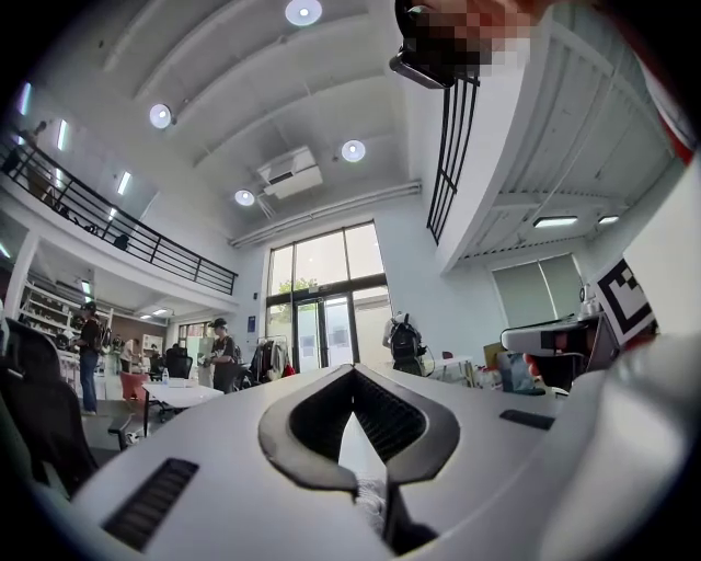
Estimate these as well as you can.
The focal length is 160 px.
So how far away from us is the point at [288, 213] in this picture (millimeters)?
4991 mm
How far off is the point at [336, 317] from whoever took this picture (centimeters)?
421.2 cm
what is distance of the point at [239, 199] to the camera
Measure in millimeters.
3691 mm
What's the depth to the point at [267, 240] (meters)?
5.162 m
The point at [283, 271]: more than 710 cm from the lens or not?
nope
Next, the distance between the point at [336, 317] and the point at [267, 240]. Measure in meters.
3.527 m
